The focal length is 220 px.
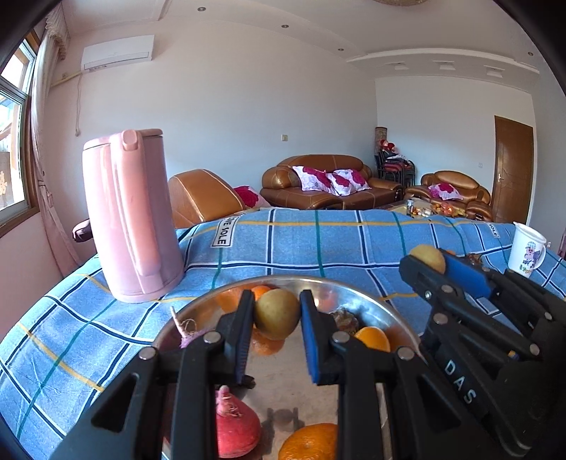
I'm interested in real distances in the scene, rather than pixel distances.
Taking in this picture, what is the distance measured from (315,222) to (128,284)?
304 mm

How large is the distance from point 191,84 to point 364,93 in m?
3.32

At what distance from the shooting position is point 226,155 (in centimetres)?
229.6

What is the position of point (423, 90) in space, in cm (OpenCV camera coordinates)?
(284.1, -293.8, 267.3)

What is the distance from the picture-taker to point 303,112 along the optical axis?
269.7 centimetres

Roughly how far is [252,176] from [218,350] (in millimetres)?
2650

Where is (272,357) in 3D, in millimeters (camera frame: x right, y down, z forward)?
(-4, 109, 183)

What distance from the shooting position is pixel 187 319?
0.619ft

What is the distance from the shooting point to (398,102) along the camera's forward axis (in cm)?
320.7

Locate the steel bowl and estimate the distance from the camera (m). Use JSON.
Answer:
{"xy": [386, 313], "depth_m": 0.184}

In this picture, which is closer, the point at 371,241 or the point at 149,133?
the point at 149,133

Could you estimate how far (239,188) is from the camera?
1.98 metres

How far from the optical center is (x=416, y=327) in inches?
7.57

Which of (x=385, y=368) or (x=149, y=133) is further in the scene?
(x=149, y=133)

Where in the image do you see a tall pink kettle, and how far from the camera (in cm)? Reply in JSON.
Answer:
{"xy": [131, 216], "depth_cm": 16.9}

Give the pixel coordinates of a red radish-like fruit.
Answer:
(234, 428)

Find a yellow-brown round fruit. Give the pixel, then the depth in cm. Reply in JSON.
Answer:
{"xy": [277, 313], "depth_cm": 10.3}

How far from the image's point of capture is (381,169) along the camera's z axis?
11.602 ft

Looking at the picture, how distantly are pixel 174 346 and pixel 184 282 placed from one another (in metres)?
0.15

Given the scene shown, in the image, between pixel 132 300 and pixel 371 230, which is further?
pixel 371 230

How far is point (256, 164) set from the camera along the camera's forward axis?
2.55 metres
